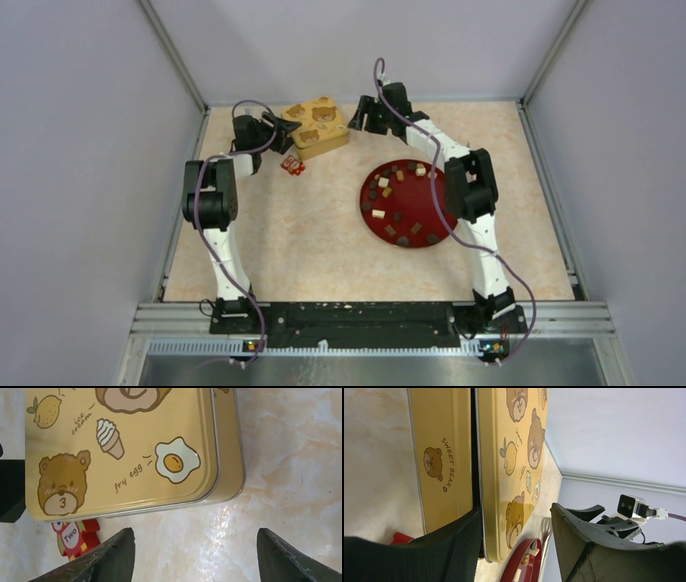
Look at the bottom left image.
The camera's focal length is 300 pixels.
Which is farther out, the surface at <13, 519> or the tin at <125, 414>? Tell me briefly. The surface at <13, 519>, I'd say.
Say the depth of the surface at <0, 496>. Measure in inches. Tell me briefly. Looks like 11.9 in.
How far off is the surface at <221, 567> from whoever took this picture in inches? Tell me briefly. Maybe 9.5 in.
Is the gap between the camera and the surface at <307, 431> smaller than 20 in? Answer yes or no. Yes.
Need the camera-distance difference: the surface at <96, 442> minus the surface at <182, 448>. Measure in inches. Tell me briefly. Around 1.8 in deeper.
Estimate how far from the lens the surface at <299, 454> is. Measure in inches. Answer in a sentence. It's 8.1 in away.
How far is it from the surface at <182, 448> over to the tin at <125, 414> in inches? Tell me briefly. Close to 2.3 in.
